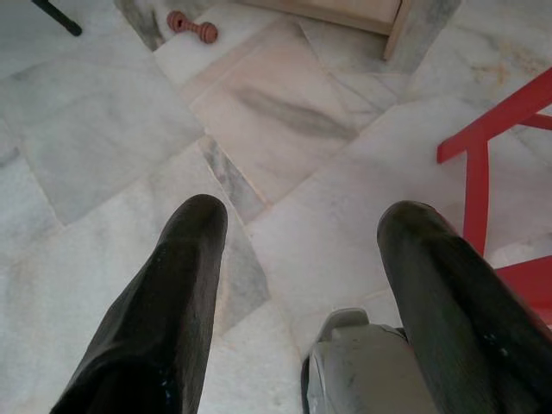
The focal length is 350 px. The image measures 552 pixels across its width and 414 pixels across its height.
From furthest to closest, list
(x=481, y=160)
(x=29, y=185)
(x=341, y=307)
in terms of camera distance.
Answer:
(x=29, y=185), (x=341, y=307), (x=481, y=160)

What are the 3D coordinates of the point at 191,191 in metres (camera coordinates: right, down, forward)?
(-0.159, -0.031, 0.646)

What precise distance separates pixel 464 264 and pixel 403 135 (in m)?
0.642

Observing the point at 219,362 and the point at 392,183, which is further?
the point at 392,183

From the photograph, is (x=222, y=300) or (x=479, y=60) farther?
(x=479, y=60)

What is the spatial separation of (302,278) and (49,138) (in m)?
0.571

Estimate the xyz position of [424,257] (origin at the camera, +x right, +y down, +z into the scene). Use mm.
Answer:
(32, 11, 75)

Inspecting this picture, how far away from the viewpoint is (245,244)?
0.612m

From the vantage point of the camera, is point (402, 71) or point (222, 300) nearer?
point (222, 300)

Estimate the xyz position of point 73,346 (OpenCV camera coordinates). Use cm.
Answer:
(-34.0, 23.1, 58.1)

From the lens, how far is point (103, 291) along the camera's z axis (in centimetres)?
60.3

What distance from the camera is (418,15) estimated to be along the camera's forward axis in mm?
734

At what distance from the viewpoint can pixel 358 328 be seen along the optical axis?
0.271 metres

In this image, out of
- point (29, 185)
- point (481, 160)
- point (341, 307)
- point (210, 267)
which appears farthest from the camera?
point (29, 185)

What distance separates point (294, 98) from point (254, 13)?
229 millimetres

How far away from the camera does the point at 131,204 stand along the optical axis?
25.37 inches

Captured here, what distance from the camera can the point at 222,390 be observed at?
545 mm

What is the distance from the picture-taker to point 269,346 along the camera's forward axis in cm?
56.1

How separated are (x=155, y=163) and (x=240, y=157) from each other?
6.37 inches

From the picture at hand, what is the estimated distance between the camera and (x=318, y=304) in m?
0.577

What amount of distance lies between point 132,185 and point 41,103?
0.297m

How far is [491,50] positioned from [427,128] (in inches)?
9.25

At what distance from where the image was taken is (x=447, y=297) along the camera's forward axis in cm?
6.6
